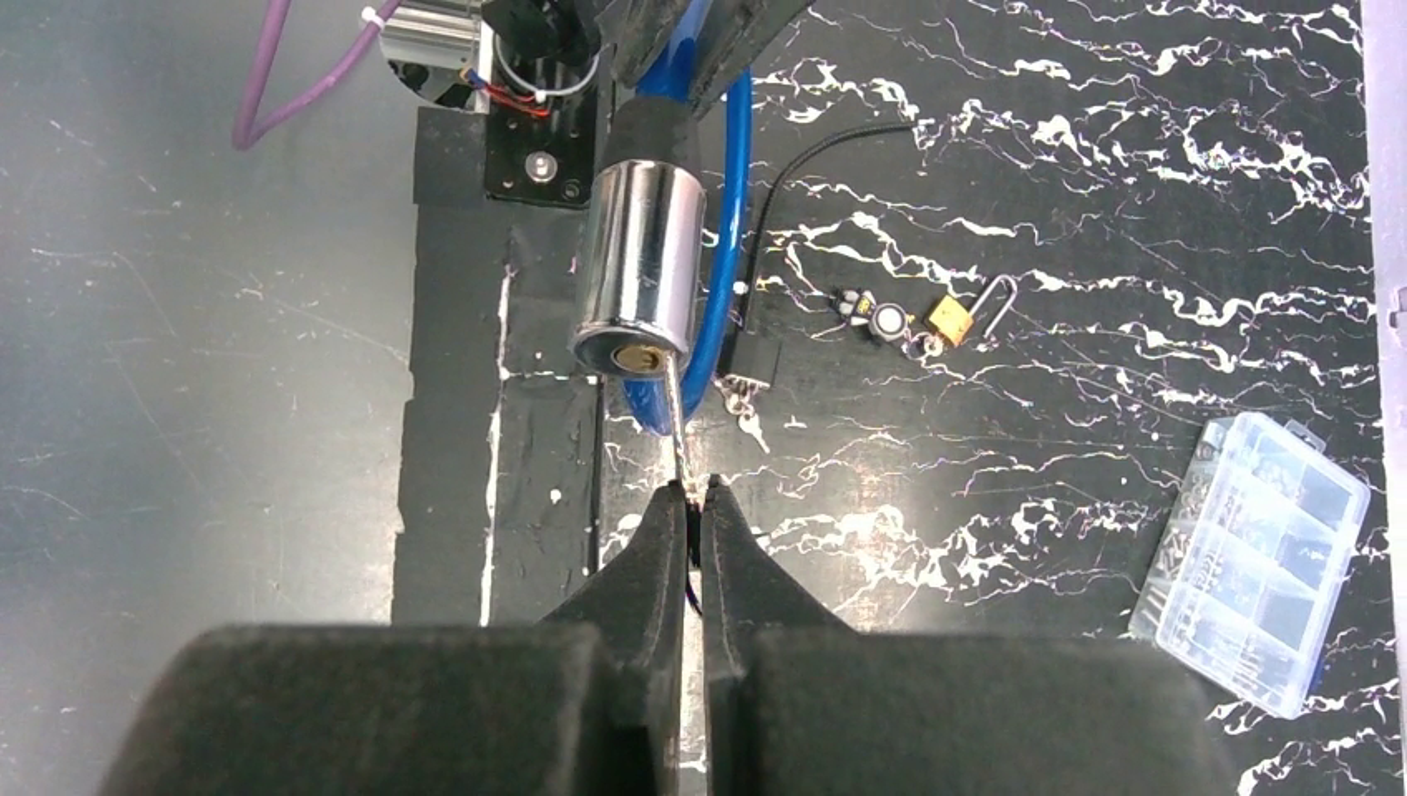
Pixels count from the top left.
- Determine whether the small brass padlock or the chrome cylinder located at (642, 236) is closer to the camera.
= chrome cylinder
